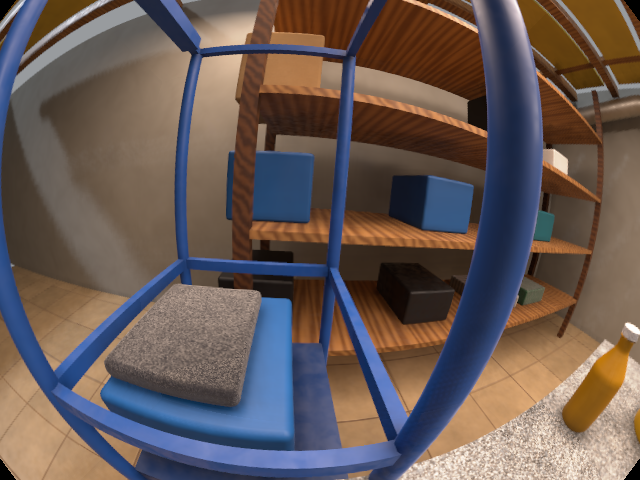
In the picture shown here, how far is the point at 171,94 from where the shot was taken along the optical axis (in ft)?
4.382

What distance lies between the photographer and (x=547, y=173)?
3.045 feet

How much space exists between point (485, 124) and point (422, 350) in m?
1.665

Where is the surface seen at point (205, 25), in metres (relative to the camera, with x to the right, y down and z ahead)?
(-0.960, -1.799, 1.193)

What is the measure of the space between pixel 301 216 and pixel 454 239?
0.654m

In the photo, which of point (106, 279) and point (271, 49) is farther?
point (106, 279)

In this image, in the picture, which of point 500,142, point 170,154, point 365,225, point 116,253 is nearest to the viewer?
point 500,142

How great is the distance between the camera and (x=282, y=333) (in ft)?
1.462

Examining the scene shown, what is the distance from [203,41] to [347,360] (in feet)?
8.793

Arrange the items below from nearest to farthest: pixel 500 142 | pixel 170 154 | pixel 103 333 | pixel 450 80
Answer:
pixel 500 142, pixel 103 333, pixel 450 80, pixel 170 154

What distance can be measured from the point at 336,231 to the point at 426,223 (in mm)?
584

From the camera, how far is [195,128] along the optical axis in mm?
1445

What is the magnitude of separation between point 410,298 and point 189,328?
0.995m

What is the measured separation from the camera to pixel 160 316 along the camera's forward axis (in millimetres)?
366

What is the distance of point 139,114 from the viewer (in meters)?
1.329

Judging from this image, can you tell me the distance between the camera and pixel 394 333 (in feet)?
3.422

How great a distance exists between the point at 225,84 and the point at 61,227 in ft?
7.759

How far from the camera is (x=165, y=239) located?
1.626 metres

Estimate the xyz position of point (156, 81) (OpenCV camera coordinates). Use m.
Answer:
(-1.352, -1.311, 1.276)

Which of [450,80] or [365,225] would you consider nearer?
[365,225]

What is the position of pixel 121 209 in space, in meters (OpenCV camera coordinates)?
(-1.730, -0.266, 1.506)

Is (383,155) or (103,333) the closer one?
(103,333)

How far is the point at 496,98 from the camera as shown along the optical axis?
0.279ft
